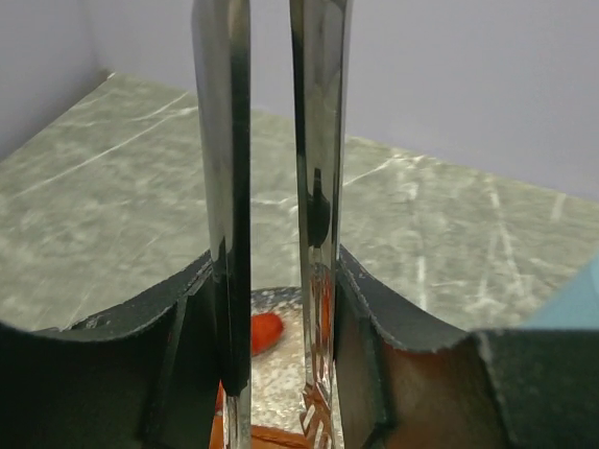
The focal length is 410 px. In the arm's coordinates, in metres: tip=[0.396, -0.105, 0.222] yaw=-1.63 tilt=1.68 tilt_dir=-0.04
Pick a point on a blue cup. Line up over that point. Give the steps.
Blue cup: pixel (596, 302)
Where the gripper would land: (250, 423)
Offset right in the picture ≈ 0.192 m
Offset up in the picture ≈ 0.036 m
Picture right, in the arm's axes = (cos(yaw), sin(yaw)) = (cos(-1.63), sin(-1.63)) = (-0.059, -0.998)
Picture up, in the arm's axes = (-sin(yaw), cos(yaw)) = (0.998, -0.059)
Move = offset right · picture right + offset up · picture up = 0.192 · (-0.059, -0.998) + 0.036 · (0.998, -0.059) = (0.025, -0.194) m
Goal = tip + move = (0.396, -0.105) + (0.025, -0.194) = (0.421, -0.299) m
Length of the move = √(0.025² + (-0.194)²) = 0.196 m
Lined up to begin with (within 0.02 m)? 0.196 ≥ 0.02, so no
